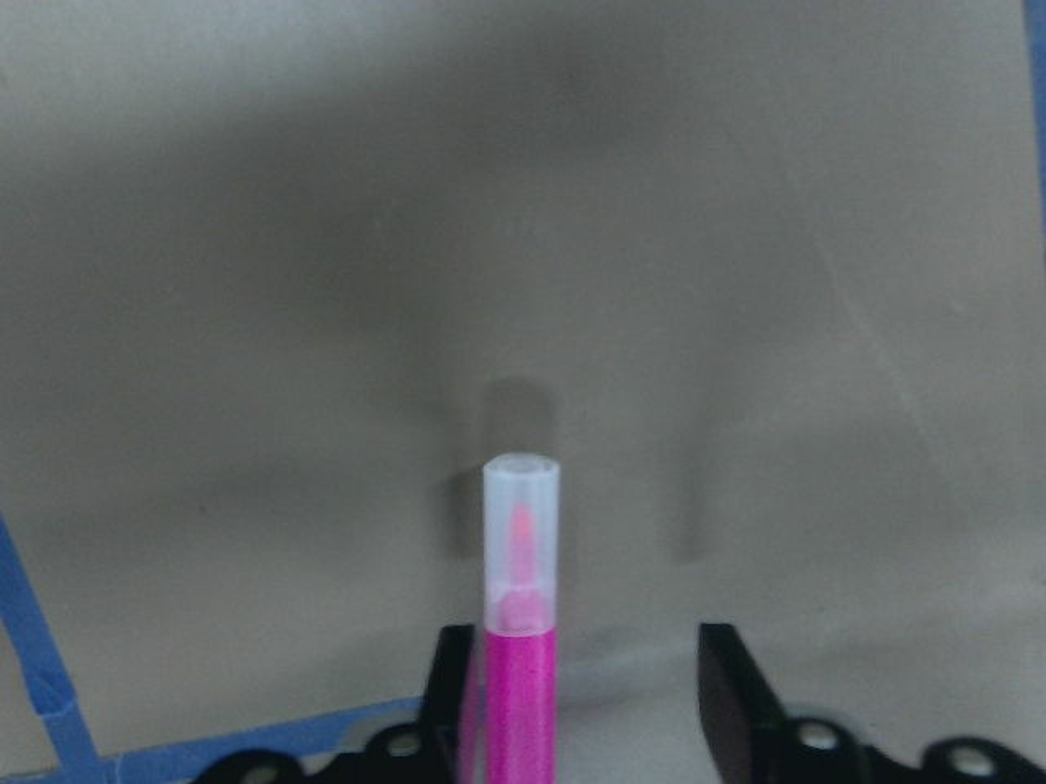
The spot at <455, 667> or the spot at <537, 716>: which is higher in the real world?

The spot at <455, 667>

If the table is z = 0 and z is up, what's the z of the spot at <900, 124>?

0.0 inches

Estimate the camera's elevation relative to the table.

6.4 inches

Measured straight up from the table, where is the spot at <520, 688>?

0.7 inches

